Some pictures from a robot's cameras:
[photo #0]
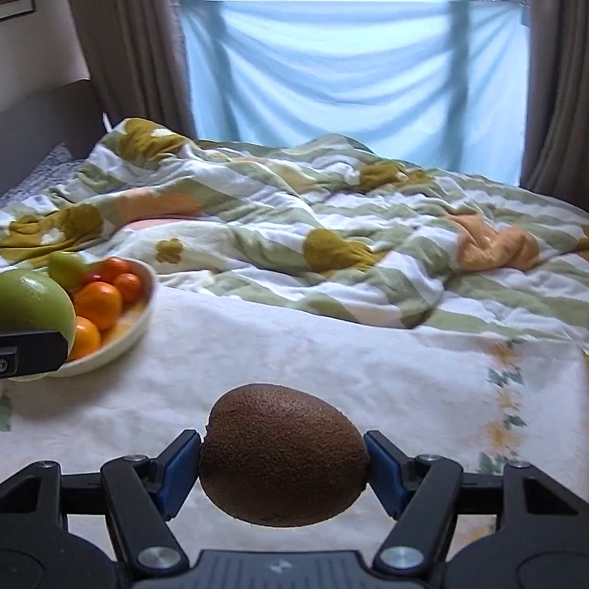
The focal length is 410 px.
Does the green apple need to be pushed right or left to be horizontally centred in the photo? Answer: Right.
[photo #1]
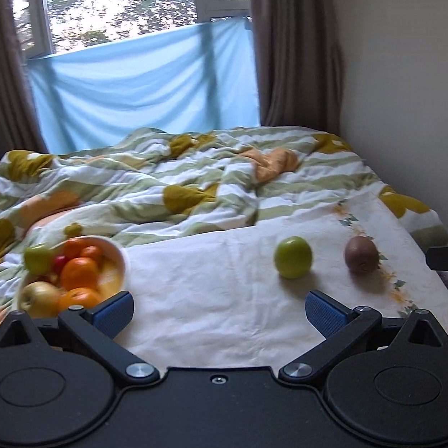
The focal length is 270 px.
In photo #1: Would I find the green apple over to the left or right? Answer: Right.
